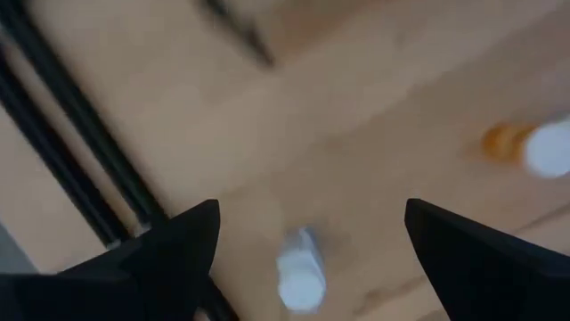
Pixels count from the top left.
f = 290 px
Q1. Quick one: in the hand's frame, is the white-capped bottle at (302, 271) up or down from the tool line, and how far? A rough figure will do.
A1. 12 cm down.

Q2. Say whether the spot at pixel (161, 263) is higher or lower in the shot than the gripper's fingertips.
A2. Lower.

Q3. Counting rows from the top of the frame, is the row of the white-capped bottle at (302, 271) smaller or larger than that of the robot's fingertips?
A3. Larger.

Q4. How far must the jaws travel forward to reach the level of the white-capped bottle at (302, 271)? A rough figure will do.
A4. About 10 cm.

